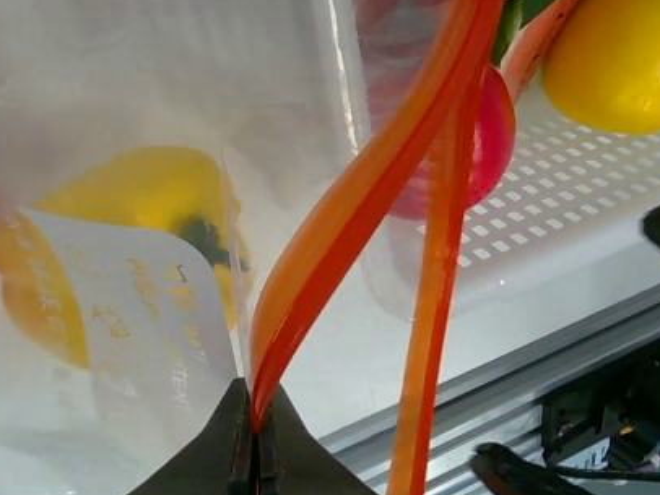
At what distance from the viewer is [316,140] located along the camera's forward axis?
0.333 metres

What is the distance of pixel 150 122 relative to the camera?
0.290m

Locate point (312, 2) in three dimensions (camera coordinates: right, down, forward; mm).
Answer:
(-6, -76, 205)

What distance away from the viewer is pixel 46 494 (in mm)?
324

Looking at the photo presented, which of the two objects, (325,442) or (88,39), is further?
(325,442)

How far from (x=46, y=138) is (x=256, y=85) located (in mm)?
100

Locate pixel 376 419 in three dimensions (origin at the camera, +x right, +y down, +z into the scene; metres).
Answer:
(0.031, 0.115, 0.420)

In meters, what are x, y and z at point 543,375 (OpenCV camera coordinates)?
(0.158, 0.096, 0.481)

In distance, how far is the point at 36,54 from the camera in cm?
26.0

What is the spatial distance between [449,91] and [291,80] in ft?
0.633

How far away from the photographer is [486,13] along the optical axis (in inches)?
5.59

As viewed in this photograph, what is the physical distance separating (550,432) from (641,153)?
248 mm

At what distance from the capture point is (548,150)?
352 mm

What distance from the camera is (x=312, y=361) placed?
0.379 metres

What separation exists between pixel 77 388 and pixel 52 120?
0.135m

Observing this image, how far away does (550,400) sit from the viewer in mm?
488

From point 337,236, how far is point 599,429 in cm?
48.5

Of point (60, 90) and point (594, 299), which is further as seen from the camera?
point (594, 299)

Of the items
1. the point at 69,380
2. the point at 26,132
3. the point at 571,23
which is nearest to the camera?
the point at 26,132

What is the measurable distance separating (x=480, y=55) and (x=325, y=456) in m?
0.092

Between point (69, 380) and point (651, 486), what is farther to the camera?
point (651, 486)

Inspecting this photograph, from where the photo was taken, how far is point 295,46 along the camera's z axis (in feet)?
1.021

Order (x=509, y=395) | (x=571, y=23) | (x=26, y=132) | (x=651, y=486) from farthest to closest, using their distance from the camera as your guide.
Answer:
1. (x=651, y=486)
2. (x=509, y=395)
3. (x=571, y=23)
4. (x=26, y=132)
